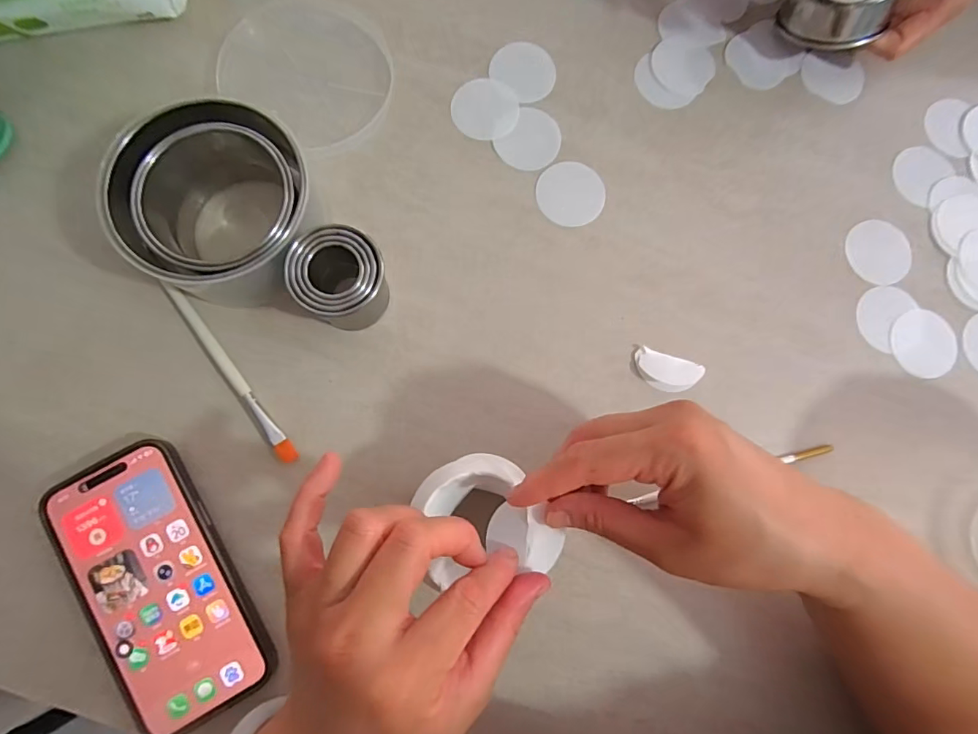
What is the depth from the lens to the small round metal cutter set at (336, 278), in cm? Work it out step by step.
Opposite edges: (283, 276), (385, 276)
Actual size across the line of sight ~ 6.4 cm
Size in pixels = 385 - 283 = 102 px
Focal length ~ 490 px
Distance from the camera = focal length * actual size / size in pixels = 490 * 6.4 / 102 = 30.7 cm
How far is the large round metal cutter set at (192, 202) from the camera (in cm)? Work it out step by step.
Opposite edges: (98, 201), (309, 201)
Actual size across the line of sight ~ 13.0 cm
Size in pixels = 309 - 98 = 211 px
Distance from the camera = focal length * actual size / size in pixels = 490 * 13.0 / 211 = 30.2 cm
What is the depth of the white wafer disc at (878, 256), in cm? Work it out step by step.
Opposite edges: (844, 251), (912, 251)
Actual size across the line of sight ~ 5.0 cm
Size in pixels = 912 - 844 = 68 px
Distance from the camera = focal length * actual size / size in pixels = 490 * 5.0 / 68 = 36.0 cm
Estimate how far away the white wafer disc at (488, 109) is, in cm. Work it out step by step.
Opposite edges: (450, 108), (519, 108)
Actual size across the line of sight ~ 5.0 cm
Size in pixels = 519 - 450 = 69 px
Distance from the camera = focal length * actual size / size in pixels = 490 * 5.0 / 69 = 35.5 cm
